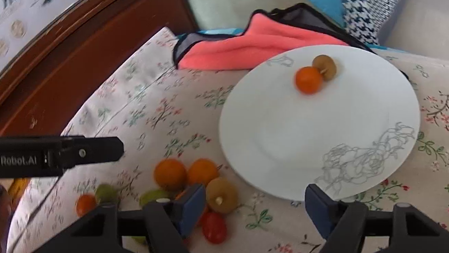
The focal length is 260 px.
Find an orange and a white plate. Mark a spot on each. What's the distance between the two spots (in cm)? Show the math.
Orange: pixel (171, 174), depth ≈ 22.5 cm
White plate: pixel (342, 138), depth ≈ 22.6 cm
Offset across the image ≈ 16.2 cm
Depth offset = 22.6 − 22.5 = 0.1 cm
Total distance = √(offset across the image² + depth offset²) = √(16.2² + 0.1²) = 16.2 cm
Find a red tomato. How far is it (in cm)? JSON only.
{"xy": [214, 228], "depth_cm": 18.9}
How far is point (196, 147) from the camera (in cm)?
27.3
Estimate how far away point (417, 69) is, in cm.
26.7
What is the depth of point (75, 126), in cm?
33.5
